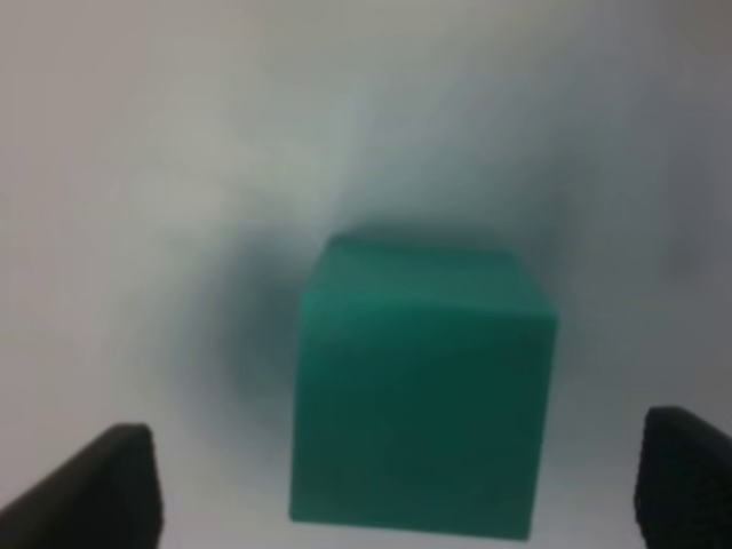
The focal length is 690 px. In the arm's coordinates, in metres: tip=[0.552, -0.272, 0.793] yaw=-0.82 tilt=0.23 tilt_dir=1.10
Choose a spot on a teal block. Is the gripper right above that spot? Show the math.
Teal block: at (422, 389)
Where the gripper would land: (382, 448)
Gap right in the picture ≈ 0.007 m
Gap up in the picture ≈ 0.014 m
Picture right, in the arm's axes = (cos(yaw), sin(yaw)) = (cos(-0.82), sin(-0.82)) = (0.682, -0.731)
Picture up, in the arm's axes = (-sin(yaw), cos(yaw)) = (0.731, 0.682)
Move = gap right × picture right + gap up × picture up = 0.007 × (0.682, -0.731) + 0.014 × (0.731, 0.682) = (0.015, 0.004) m
Target = tip + move = (0.552, -0.272) + (0.015, 0.004) = (0.567, -0.268) m
Distance to move = √(0.015² + 0.004²) = 0.016 m
Lined up (within 0.02 m)? 0.016 < 0.02, so yes
